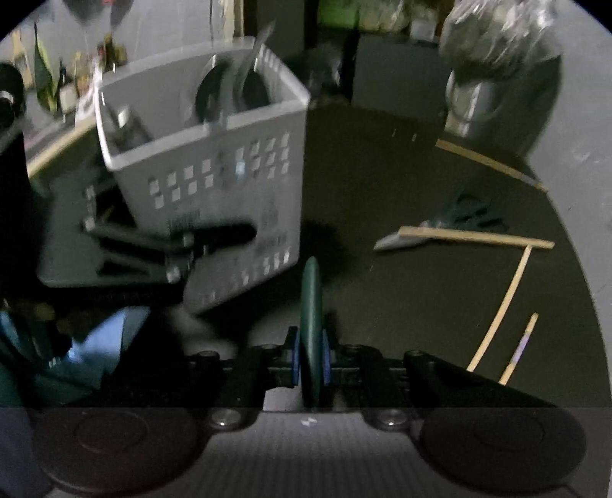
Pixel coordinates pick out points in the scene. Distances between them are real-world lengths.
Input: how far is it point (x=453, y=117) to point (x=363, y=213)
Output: They're about 22.3 in apart.
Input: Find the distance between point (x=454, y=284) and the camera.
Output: That's 9.7 in.
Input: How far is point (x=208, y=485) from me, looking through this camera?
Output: Estimated at 1.4 in.
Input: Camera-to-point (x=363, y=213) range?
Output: 12.0 in from the camera.
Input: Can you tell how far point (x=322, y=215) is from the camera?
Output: 11.9 in or so.
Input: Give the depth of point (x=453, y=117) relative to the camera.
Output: Roughly 24.3 in.
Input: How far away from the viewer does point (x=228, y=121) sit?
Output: Approximately 5.0 in.
